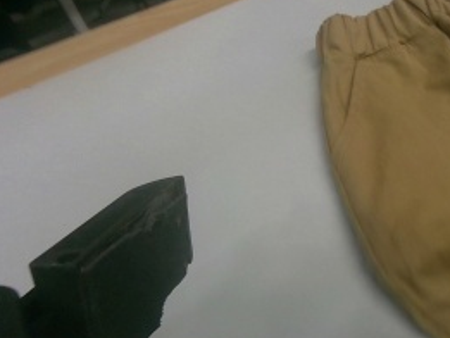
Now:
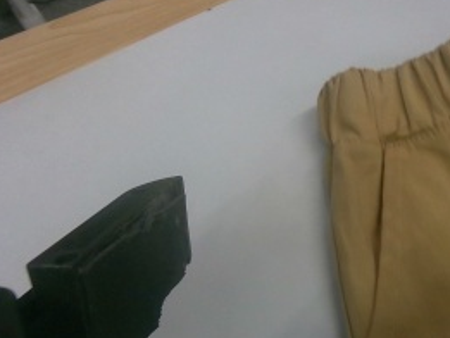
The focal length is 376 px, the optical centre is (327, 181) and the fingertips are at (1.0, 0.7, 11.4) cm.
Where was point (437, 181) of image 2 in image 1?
[388, 76]
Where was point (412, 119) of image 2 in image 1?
[375, 44]
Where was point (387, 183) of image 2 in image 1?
[356, 76]
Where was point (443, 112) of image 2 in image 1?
[395, 38]
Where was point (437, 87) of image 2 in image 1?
[391, 23]
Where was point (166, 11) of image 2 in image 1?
[216, 3]
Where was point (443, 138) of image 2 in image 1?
[394, 53]
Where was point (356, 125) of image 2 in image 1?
[338, 45]
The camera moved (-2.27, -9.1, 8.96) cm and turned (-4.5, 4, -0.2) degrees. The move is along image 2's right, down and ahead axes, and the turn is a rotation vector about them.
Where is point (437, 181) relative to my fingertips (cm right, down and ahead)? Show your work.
Match in image 1: (388, 76)
Lens distortion: small
Corrected for the turn = (388, 76) rotated by (4.5, -4, 0.2) degrees = (363, 45)
Shift in y = 45 - 181 = -136 px
Pixels from centre = 45 - 181 = -136 px
Depth = (focal length * move down - pixels from centre * move ahead) / shift = (376 * (-9.1) - (-136) * 8.96) / (-136) = (-3421.6 - (-1218.56)) / (-136) = -2203.04 / (-136) = 16.2 cm
Right of the camera = (x - centre x) * depth / focal length = (437 - 327) * 16.2 / 376 = 4.7 cm
Down from the camera = (y - centre y) * depth / focal length = (181 - 181) * 16.2 / 376 = 0.0 cm
From the fingertips = (right, down, depth) - fingertips = (4.7, 0.0, 16.2) - (1.0, 0.7, 11.4) = (3.7, -0.7, 4.8) cm
Between the fingers? no
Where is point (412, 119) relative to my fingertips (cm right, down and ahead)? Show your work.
Match in image 1: (375, 44)
Lens distortion: small
Corrected for the turn = (375, 44) rotated by (4.5, -4, 0.2) degrees = (350, 11)
Shift in y = 11 - 119 = -108 px
Pixels from centre = 11 - 181 = -170 px
Depth = (focal length * move down - pixels from centre * move ahead) / shift = (376 * (-9.1) - (-170) * 8.96) / (-108) = (-3421.6 - (-1523.2)) / (-108) = -1898.4 / (-108) = 17.6 cm
Right of the camera = (x - centre x) * depth / focal length = (412 - 327) * 17.6 / 376 = 4.0 cm
Down from the camera = (y - centre y) * depth / focal length = (119 - 181) * 17.6 / 376 = -2.9 cm
From the fingertips = (right, down, depth) - fingertips = (4.0, -2.9, 17.6) - (1.0, 0.7, 11.4) = (3.0, -3.6, 6.2) cm
Between the fingers? no
